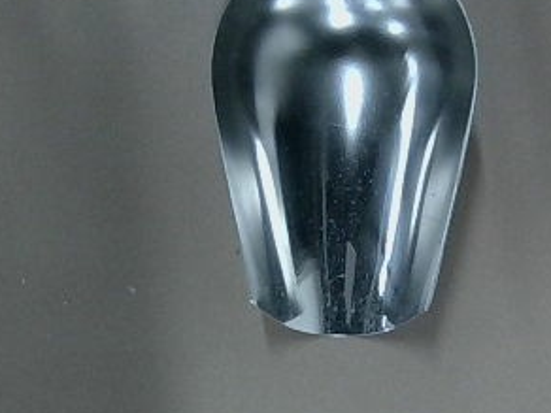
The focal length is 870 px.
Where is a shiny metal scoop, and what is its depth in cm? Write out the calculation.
Location: (342, 148)
Edges: (214, 100), (474, 100)
Span in the image = 474 − 214 = 260 px
Physical span ≈ 9.4 cm
Depth = focal length × physical span ÷ span in the image = 870 × 9.4 ÷ 260 = 31.5 cm
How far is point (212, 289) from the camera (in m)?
0.352
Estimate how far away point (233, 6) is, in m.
0.305
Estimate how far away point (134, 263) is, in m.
0.350
